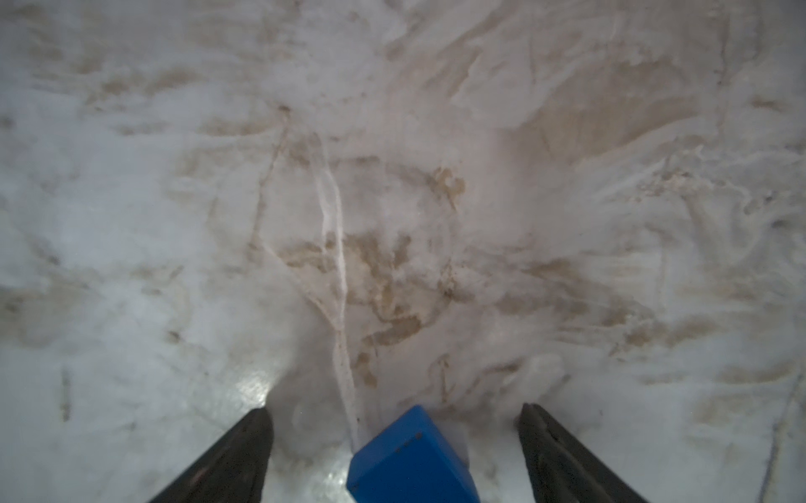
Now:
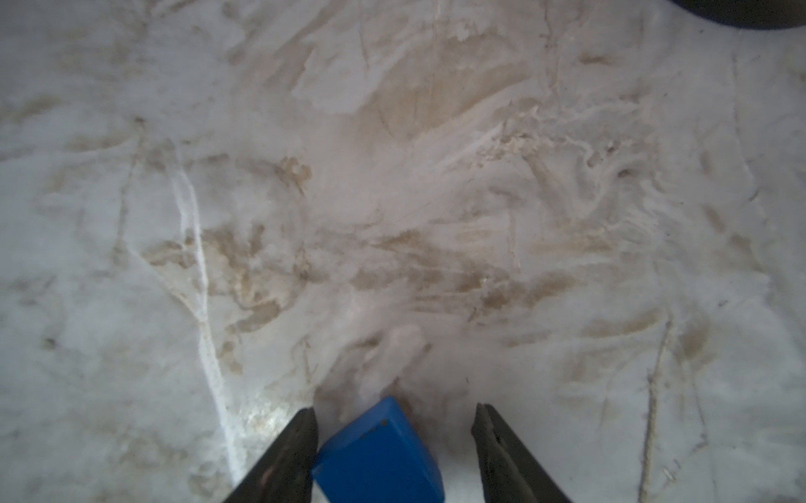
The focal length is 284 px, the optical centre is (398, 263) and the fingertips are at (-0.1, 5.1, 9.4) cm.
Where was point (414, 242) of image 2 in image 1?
[563, 272]
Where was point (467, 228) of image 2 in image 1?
[618, 263]
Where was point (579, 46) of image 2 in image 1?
[751, 87]
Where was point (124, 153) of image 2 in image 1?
[265, 142]
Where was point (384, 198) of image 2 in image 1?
[538, 222]
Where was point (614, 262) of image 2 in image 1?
[757, 311]
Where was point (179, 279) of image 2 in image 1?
[317, 284]
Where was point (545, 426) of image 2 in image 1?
[671, 462]
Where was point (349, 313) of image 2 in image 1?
[492, 336]
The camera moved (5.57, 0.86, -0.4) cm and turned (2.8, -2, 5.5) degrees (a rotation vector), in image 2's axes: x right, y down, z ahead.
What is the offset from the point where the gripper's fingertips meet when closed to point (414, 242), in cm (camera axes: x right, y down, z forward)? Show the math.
Same point in image 1: (563, 272)
Lens distortion: small
Without the rotation = (563, 272) rotated by (-2.8, 2, -5.5) degrees = (578, 270)
Disparity in x = 578 − 414 = 164 px
Pixels from centre = 578 − 398 = 180 px
Depth = (focal length × move right − pixels from centre × move ahead) / disparity = (284 × 5.57 − 180 × (-0.4)) / 164 = (1581.88 − (-72)) / 164 = 1653.88 / 164 = 10.1 cm
Right of the camera = (x − centre x) × depth / focal length = (414 − 398) × 10.1 / 284 = 0.6 cm
Down from the camera = (y − centre y) × depth / focal length = (242 − 263) × 10.1 / 284 = -0.7 cm
From the fingertips = (right, down, depth) − fingertips = (0.6, -0.7, 10.1) − (-0.1, 5.1, 9.4) = (0.7, -5.8, 0.7) cm
Would closing now pinch that exact spot? no
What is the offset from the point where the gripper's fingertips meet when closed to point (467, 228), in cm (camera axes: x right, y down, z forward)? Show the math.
Same point in image 1: (618, 263)
Lens distortion: small
Without the rotation = (618, 263) rotated by (-2.8, 2, -5.5) degrees = (634, 255)
Disparity in x = 634 − 467 = 167 px
Pixels from centre = 634 − 398 = 236 px
Depth = (focal length × move right − pixels from centre × move ahead) / disparity = (284 × 5.57 − 236 × (-0.4)) / 167 = (1581.88 − (-94.4)) / 167 = 1676.28 / 167 = 10.0 cm
Right of the camera = (x − centre x) × depth / focal length = (467 − 398) × 10.0 / 284 = 2.4 cm
Down from the camera = (y − centre y) × depth / focal length = (228 − 263) × 10.0 / 284 = -1.2 cm
From the fingertips = (right, down, depth) − fingertips = (2.4, -1.2, 10.0) − (-0.1, 5.1, 9.4) = (2.5, -6.3, 0.6) cm
Would closing now pinch that exact spot? no
